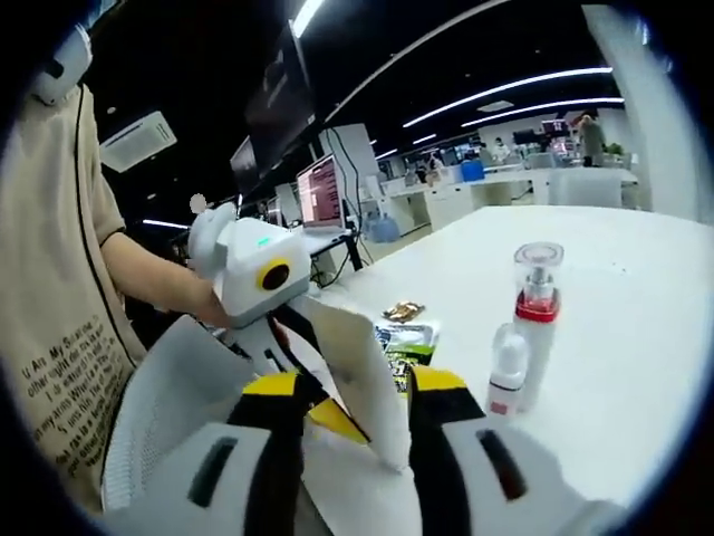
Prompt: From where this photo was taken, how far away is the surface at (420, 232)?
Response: approx. 3.756 m

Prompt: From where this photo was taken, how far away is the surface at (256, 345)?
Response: approx. 0.160 m

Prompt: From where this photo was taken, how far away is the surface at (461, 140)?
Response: approx. 4.504 m

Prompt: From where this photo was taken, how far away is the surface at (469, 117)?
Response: approx. 4.113 m

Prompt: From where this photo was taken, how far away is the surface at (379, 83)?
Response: approx. 3.005 m

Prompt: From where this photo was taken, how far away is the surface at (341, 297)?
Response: approx. 0.596 m

